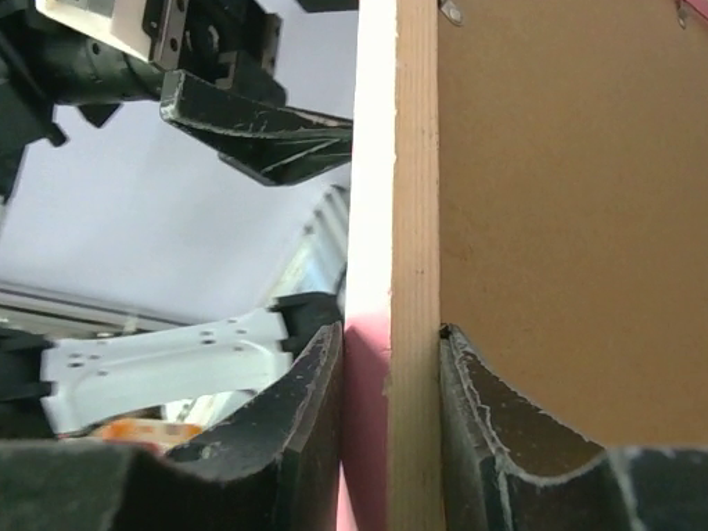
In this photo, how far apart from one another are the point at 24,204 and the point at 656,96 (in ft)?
2.354

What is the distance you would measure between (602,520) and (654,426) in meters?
0.169

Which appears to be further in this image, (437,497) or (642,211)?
(642,211)

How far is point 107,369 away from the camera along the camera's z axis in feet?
1.646

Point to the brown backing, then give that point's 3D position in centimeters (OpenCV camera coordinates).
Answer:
(632, 212), at (10.1, -1.9, 21.0)

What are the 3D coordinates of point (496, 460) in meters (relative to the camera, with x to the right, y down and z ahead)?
(0.016, 0.022, 0.067)

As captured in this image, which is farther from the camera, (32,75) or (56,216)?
(56,216)

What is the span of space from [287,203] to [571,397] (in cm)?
72.3

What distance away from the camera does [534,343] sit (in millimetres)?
163

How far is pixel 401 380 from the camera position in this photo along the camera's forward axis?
0.123 metres

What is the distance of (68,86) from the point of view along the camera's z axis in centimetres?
34.5

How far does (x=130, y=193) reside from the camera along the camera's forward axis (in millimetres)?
775

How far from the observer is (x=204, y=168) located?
31.02 inches

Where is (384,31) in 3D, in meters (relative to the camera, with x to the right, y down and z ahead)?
(0.008, -0.059, 0.150)

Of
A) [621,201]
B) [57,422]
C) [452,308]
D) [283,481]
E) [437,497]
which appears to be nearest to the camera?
[283,481]

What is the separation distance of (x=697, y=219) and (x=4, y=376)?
488 millimetres

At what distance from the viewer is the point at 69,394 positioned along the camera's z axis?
0.490m

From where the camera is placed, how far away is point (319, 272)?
2.726 ft
